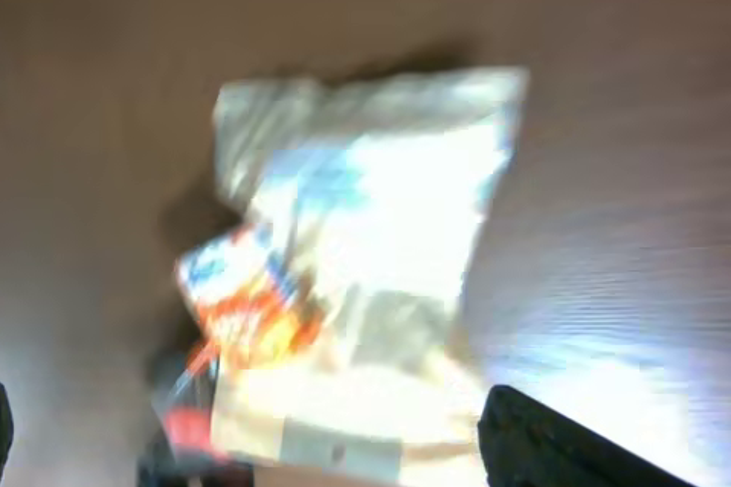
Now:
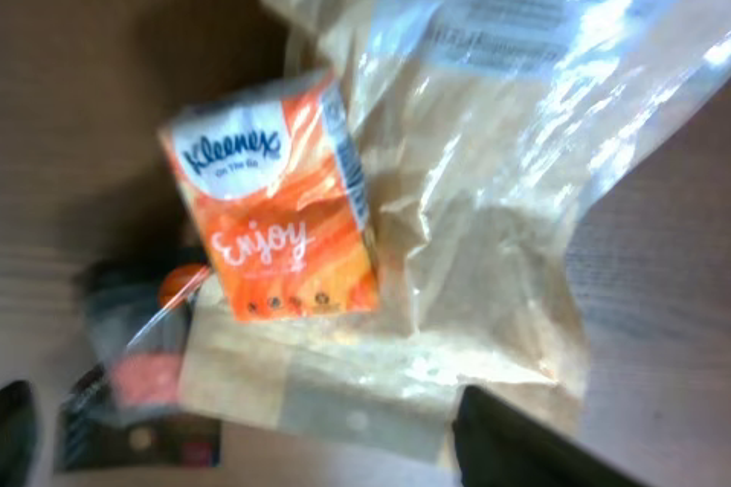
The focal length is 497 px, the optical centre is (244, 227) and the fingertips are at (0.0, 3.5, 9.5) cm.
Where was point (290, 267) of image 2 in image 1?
[252, 332]
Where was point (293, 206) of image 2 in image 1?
[247, 296]
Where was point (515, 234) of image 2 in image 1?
[407, 305]
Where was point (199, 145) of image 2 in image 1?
[192, 266]
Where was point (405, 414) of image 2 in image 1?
[371, 442]
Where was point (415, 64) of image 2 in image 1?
[299, 208]
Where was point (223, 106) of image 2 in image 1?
[203, 244]
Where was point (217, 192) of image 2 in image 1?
[205, 293]
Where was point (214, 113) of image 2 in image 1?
[198, 248]
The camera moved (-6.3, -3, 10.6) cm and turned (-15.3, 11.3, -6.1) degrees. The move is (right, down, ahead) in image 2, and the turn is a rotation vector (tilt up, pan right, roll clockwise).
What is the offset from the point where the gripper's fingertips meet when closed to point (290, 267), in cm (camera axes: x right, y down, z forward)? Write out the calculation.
Same point in image 1: (252, 332)
Lens distortion: small
Corrected for the turn = (252, 332) rotated by (15.3, -11.3, 6.1) degrees = (149, 193)
Shift in x = 149 - 290 = -141 px
Pixels from centre = 149 - 244 = -95 px
Depth = (focal length × move right - pixels from centre × move ahead) / shift = (497 × (-6.3) - (-95) × 10.6) / (-141) = (-3131.1 - (-1007)) / (-141) = -2124.1 / (-141) = 15.1 cm
Right of the camera = (x - centre x) × depth / focal length = (290 - 244) × 15.1 / 497 = 1.4 cm
Down from the camera = (y - centre y) × depth / focal length = (267 - 227) × 15.1 / 497 = 1.2 cm
From the fingertips = (right, down, depth) - fingertips = (1.4, 1.2, 15.1) - (0.0, 3.5, 9.5) = (1.4, -2.3, 5.6) cm
Between the fingers? no
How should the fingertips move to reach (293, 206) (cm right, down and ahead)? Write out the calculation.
Same point in image 1: (247, 296)
Lens distortion: small
Corrected for the turn = (247, 296) rotated by (15.3, -11.3, 6.1) degrees = (147, 157)
Shift in x = 147 - 293 = -146 px
Pixels from centre = 147 - 244 = -97 px
Depth = (focal length × move right - pixels from centre × move ahead) / shift = (497 × (-6.3) - (-97) × 10.6) / (-146) = (-3131.1 - (-1028.2)) / (-146) = -2102.9 / (-146) = 14.4 cm
Right of the camera = (x - centre x) × depth / focal length = (293 - 244) × 14.4 / 497 = 1.4 cm
Down from the camera = (y - centre y) × depth / focal length = (206 - 227) × 14.4 / 497 = -0.6 cm
From the fingertips = (right, down, depth) - fingertips = (1.4, -0.6, 14.4) - (0.0, 3.5, 9.5) = (1.4, -4.1, 4.9) cm
Between the fingers? no
